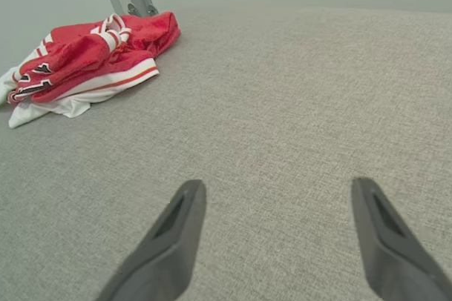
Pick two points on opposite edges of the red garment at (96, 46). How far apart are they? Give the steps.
Real size ≈ 17.6 cm
Edge pixels: (15, 80), (173, 16)
Size in the image = sqrt((173 - 15)^2 + (80 - 16)^2) = 170 px
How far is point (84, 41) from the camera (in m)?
0.323
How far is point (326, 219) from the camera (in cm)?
20.6
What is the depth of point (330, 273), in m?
0.184
